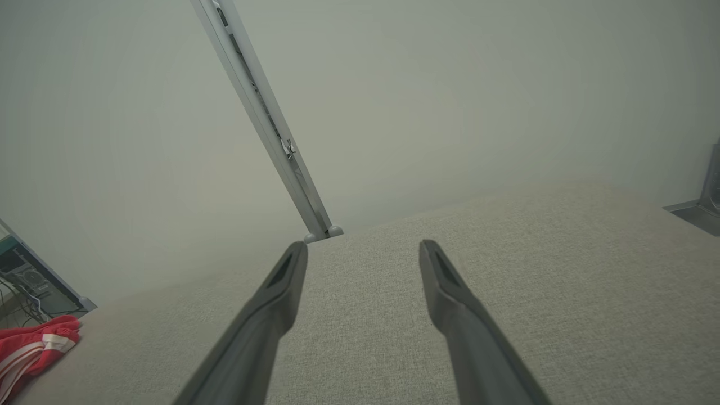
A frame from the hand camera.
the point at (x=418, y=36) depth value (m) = 0.537
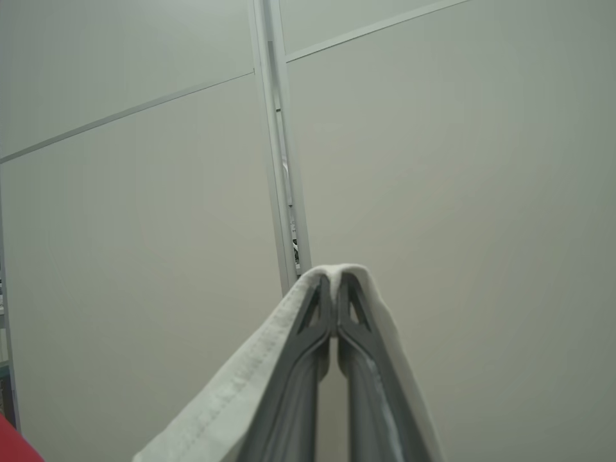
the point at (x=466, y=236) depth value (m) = 0.590
